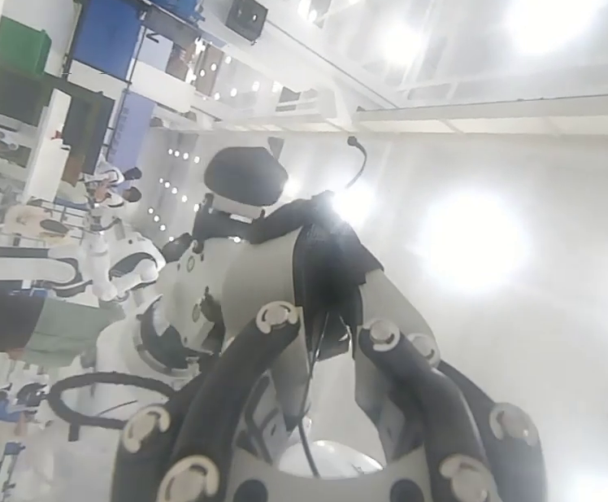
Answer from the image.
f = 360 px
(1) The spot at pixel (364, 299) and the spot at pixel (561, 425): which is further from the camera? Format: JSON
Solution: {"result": "spot at pixel (561, 425)"}
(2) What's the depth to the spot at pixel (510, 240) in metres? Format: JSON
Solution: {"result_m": 4.00}
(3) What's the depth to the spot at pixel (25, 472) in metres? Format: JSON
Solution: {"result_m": 4.61}
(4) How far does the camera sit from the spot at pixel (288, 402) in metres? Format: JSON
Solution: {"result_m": 0.10}
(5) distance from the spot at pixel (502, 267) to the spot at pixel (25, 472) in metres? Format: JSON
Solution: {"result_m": 6.03}
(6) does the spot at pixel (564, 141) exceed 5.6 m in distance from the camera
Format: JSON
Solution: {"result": false}
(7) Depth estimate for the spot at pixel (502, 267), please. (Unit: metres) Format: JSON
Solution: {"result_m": 4.05}
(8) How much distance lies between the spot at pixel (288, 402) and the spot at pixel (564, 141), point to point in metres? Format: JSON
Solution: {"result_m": 4.89}
